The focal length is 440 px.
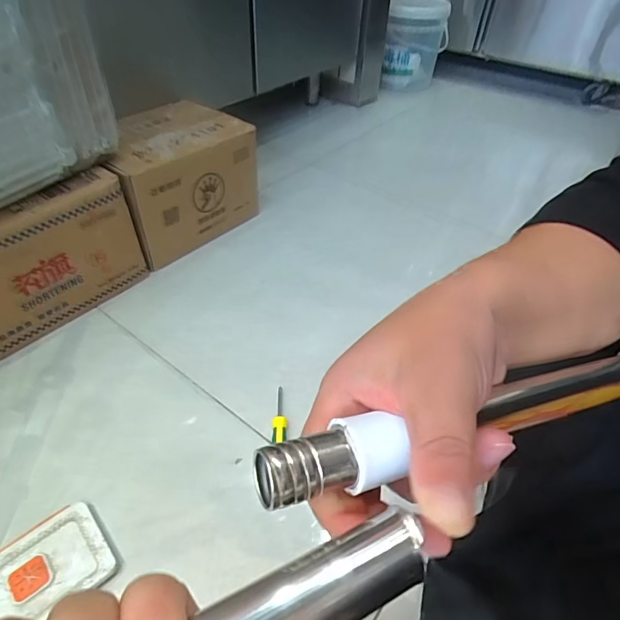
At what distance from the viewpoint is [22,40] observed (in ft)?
1.974

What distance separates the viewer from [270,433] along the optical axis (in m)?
0.699

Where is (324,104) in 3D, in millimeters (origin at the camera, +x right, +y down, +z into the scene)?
(57, -793, 1690)

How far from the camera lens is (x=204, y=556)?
56.5 cm

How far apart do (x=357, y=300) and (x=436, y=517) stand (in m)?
0.814

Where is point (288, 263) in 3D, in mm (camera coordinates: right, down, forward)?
(-49, -106, 997)

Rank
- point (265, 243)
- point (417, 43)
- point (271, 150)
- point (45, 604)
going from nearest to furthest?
point (45, 604) < point (265, 243) < point (271, 150) < point (417, 43)

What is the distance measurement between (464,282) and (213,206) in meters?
0.884

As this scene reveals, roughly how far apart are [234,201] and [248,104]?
0.497 meters

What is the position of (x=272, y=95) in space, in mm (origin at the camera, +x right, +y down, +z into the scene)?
(-120, -691, 1409)

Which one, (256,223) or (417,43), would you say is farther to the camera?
(417,43)

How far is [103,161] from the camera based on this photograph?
2.672 feet

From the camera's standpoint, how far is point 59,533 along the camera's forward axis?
564mm

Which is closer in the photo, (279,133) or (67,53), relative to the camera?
(67,53)

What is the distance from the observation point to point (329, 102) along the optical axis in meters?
1.708

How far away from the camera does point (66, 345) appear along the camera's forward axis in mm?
792

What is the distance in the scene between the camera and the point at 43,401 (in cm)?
71.3

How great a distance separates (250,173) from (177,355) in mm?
506

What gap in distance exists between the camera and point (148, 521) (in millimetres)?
587

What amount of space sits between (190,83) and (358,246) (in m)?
0.744

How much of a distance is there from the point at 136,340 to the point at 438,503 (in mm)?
774

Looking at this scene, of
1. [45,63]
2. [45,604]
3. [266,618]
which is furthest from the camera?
[45,63]

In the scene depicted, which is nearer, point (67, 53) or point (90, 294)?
point (67, 53)
